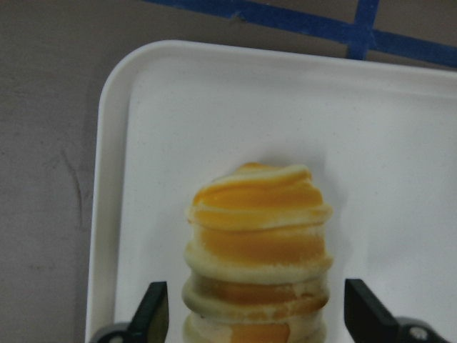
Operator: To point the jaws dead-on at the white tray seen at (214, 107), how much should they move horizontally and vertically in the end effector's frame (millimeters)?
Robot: 20 mm left, then 90 mm up
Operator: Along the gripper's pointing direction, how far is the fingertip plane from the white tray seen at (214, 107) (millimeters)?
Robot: Roughly 12 mm
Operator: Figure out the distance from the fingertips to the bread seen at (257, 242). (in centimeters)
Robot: Roughly 3.9 cm
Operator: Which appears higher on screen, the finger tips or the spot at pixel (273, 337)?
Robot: The finger tips
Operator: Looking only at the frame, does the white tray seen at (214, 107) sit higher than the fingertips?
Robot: Yes
